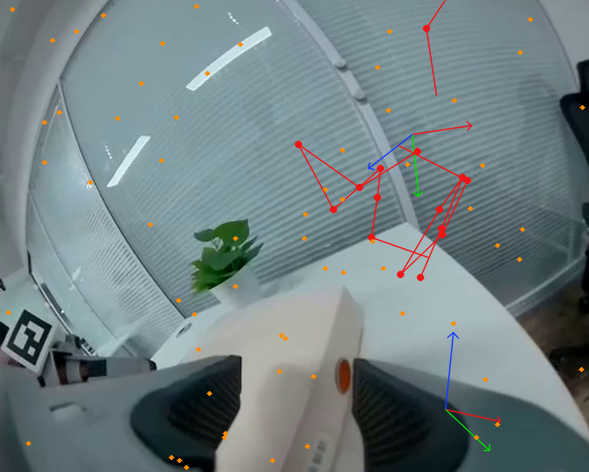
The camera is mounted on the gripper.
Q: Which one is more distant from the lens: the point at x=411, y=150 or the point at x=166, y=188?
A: the point at x=166, y=188
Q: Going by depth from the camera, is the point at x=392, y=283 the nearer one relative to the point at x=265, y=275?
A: yes
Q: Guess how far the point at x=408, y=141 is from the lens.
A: 48.1 centimeters
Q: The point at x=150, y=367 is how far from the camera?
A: 16.2 centimeters
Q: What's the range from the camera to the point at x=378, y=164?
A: 52.4 centimeters
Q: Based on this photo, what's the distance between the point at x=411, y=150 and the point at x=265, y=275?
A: 63.5 centimeters
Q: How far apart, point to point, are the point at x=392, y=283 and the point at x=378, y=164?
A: 40.2 centimeters
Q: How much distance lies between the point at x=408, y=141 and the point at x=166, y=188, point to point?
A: 82.3 centimeters
